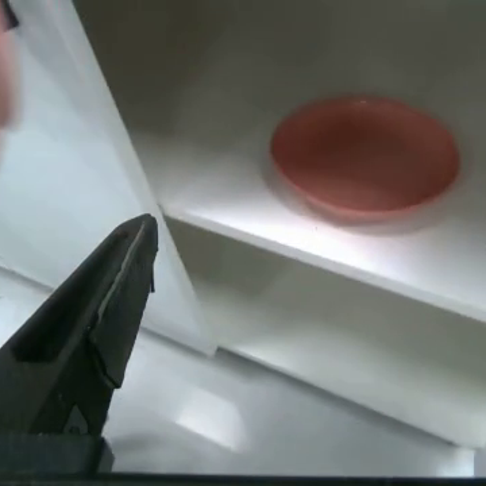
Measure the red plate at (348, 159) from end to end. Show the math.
Physical size: about 16.2 cm
Opposite edges: (273, 159), (459, 159)
Size in the image = 459 - 273 = 186 px
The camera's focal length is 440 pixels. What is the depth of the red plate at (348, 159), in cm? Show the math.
Distance from the camera = focal length * physical size / size in the image = 440 * 16.2 / 186 = 38.3 cm
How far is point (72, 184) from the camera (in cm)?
33.8
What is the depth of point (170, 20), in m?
0.61
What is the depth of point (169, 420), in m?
0.67
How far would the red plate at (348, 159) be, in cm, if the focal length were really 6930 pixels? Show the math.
Distance from the camera = focal length * physical size / size in the image = 6930 * 16.2 / 186 = 603.6 cm
